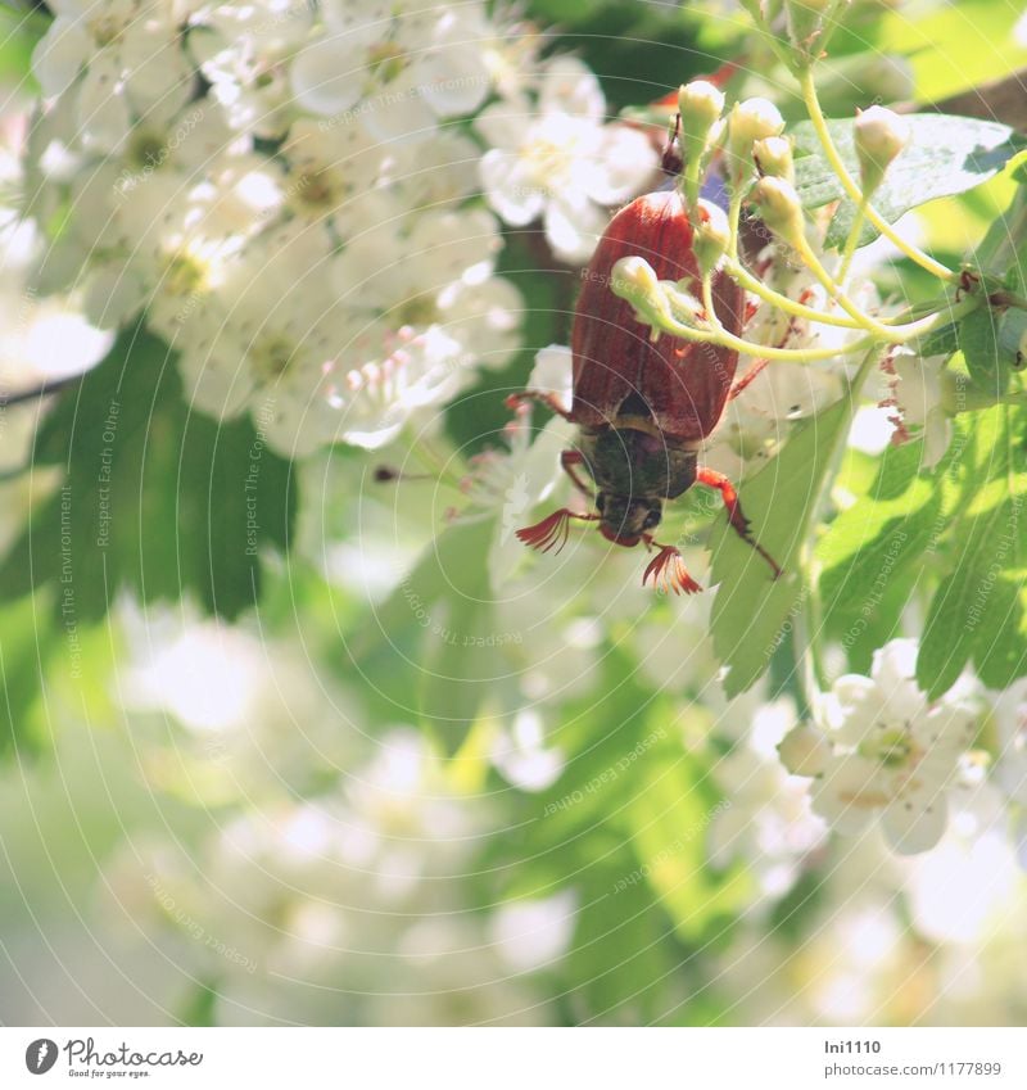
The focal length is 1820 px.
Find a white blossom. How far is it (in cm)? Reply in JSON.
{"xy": [892, 752], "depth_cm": 13.3}
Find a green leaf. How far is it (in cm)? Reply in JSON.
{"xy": [781, 537], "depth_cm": 11.5}
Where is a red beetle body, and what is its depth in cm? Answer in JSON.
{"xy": [642, 393], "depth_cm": 10.9}
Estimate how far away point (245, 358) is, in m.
0.135
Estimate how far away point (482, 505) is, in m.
0.141
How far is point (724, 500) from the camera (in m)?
0.115
